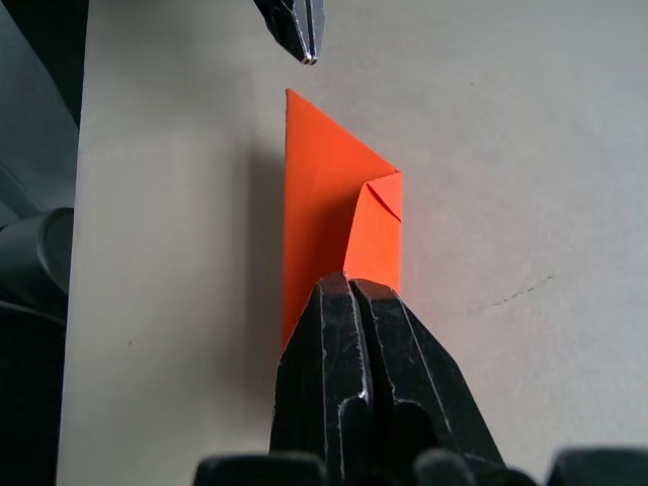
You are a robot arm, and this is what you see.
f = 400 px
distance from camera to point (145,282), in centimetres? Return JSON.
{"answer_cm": 17}
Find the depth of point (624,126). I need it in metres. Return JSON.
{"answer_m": 0.20}
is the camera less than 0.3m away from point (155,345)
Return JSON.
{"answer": true}
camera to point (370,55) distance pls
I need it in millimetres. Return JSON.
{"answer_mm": 240}
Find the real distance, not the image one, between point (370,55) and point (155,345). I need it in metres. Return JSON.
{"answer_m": 0.20}
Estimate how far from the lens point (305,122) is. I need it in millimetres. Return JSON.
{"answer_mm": 152}
